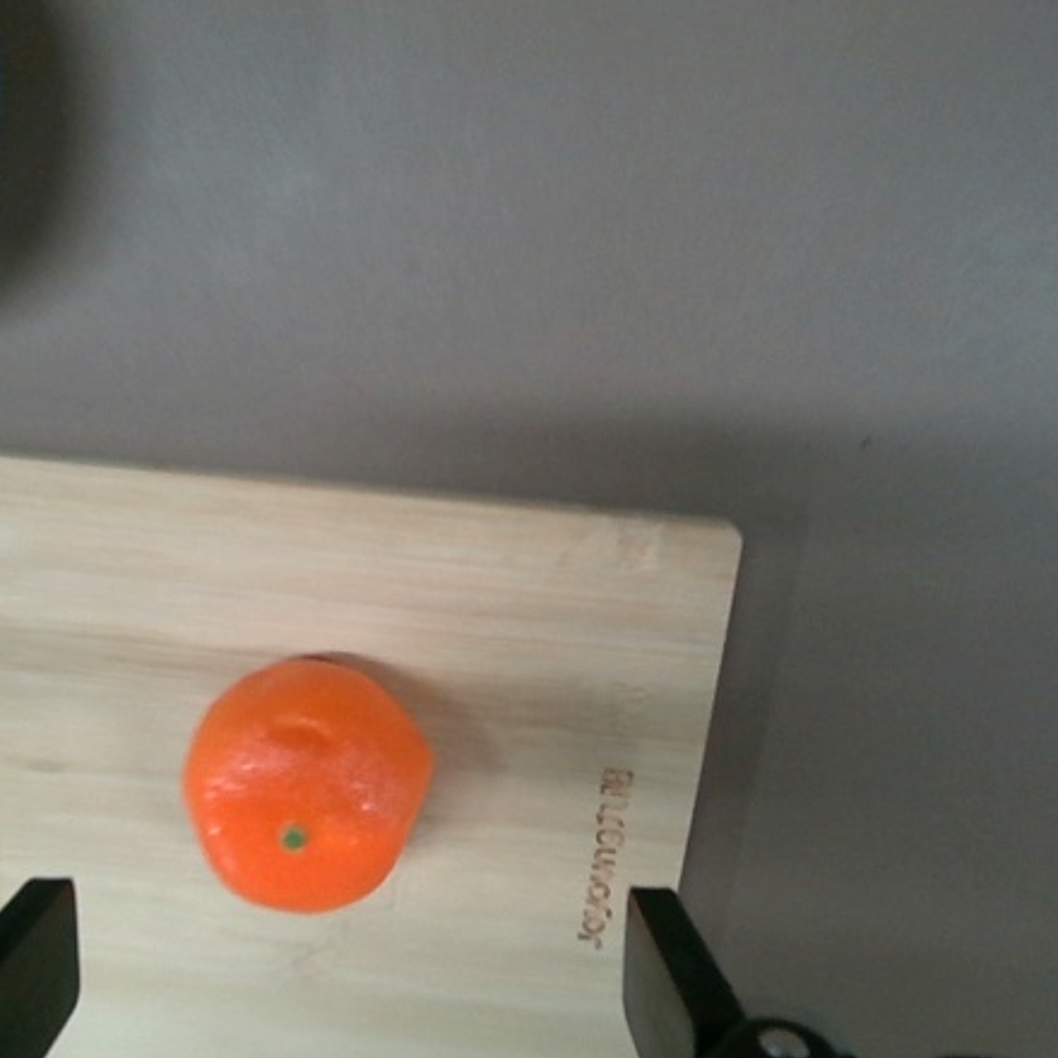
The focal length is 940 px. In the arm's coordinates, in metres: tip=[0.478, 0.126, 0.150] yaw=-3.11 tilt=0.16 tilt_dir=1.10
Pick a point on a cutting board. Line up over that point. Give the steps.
Cutting board: at (140, 648)
Spot straight below the gripper: (414, 671)
Offset right in the image ≈ -0.092 m
Offset up in the image ≈ 0.008 m
Image right, in the arm's axes = (cos(yaw), sin(yaw)) = (cos(-3.11), sin(-3.11)) = (-1.000, -0.032)
Image up, in the arm's axes = (-sin(yaw), cos(yaw)) = (0.032, -1.000)
Move = offset right · image right + offset up · image up = -0.092 · (-1.000, -0.032) + 0.008 · (0.032, -1.000) = (0.092, -0.005) m
Target = tip + move = (0.478, 0.126) + (0.092, -0.005) = (0.570, 0.121) m
Distance to move = √(0.092² + (-0.005)²) = 0.092 m
Lined up before the move (within 0.02 m)? 0.092 ≥ 0.02, so no
